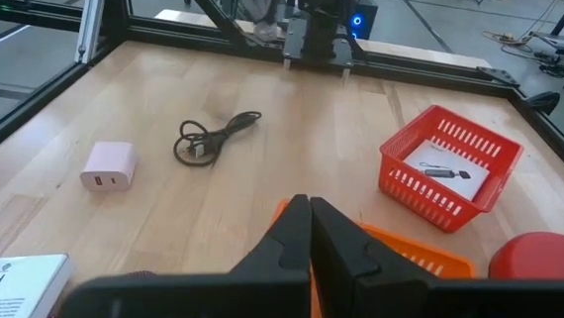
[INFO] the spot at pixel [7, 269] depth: 0.23 m.
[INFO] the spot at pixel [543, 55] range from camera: 3.32 m.
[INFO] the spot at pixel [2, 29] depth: 2.35 m.
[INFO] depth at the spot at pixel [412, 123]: 0.38 m.
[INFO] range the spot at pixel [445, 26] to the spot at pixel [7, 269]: 4.21 m.
